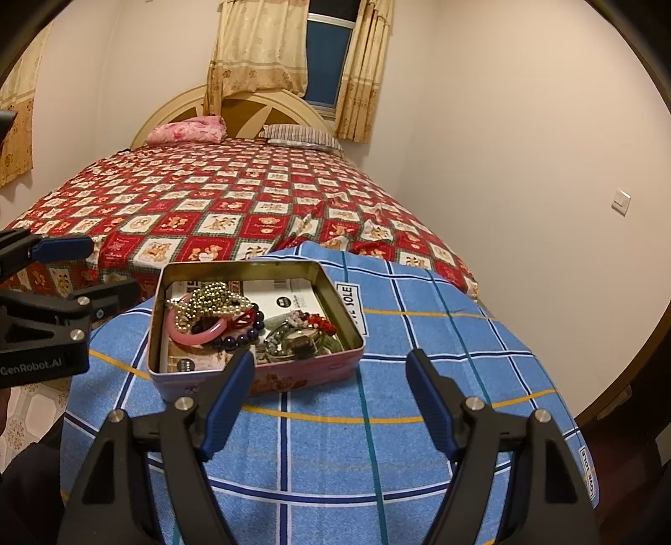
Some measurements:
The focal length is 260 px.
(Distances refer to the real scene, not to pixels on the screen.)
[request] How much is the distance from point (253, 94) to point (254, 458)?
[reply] 228.1 cm
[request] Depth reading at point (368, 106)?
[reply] 179.7 cm
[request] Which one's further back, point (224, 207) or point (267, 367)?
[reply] point (224, 207)
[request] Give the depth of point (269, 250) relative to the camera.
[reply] 42.3 cm
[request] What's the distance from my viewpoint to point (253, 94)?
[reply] 160.0 cm
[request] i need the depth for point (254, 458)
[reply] 16.6 cm
